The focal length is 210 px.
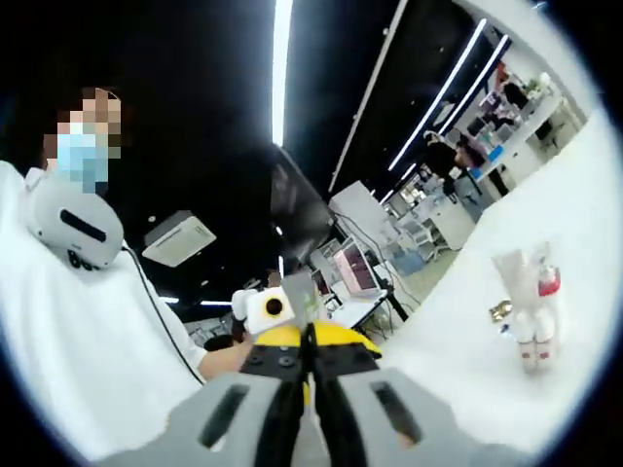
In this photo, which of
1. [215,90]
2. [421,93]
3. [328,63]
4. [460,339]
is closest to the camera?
[460,339]

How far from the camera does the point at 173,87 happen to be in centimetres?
107.2

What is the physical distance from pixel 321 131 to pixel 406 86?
1.837m

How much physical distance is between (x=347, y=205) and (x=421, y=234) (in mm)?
2173

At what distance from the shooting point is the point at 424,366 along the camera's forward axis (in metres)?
0.332

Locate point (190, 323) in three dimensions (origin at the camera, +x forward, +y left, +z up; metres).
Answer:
(4.975, 3.620, -2.768)

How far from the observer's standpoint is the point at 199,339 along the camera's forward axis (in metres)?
4.778

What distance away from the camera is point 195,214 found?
8.477ft

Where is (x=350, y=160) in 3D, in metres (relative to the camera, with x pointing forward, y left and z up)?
(4.089, -0.872, 1.534)

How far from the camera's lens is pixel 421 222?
3.025m

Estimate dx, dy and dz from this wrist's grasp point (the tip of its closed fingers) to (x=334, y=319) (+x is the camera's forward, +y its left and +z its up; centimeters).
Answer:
(70.4, -9.6, -32.6)

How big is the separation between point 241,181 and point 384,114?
9.115 feet

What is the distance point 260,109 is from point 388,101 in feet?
7.743

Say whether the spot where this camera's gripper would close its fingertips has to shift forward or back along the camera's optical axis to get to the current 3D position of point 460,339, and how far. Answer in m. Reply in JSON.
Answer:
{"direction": "forward", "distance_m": 0.187}

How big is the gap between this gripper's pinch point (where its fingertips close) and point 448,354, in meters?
0.398

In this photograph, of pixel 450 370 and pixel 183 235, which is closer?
pixel 450 370

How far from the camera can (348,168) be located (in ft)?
14.402

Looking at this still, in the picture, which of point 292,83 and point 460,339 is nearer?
point 460,339

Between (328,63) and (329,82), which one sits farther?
(329,82)

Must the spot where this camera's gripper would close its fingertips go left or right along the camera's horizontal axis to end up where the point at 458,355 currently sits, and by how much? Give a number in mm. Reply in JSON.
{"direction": "right", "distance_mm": 294}

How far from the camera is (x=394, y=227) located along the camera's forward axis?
3.801 metres

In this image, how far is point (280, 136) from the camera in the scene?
2.007 meters

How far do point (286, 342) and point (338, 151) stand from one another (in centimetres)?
377.3

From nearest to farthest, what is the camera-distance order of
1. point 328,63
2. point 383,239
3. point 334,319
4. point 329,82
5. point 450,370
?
point 450,370
point 334,319
point 328,63
point 329,82
point 383,239

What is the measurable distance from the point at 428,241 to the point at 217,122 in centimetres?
342.7

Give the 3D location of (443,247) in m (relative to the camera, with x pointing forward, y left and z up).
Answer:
(2.851, -2.206, -0.253)

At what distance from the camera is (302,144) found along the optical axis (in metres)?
2.885
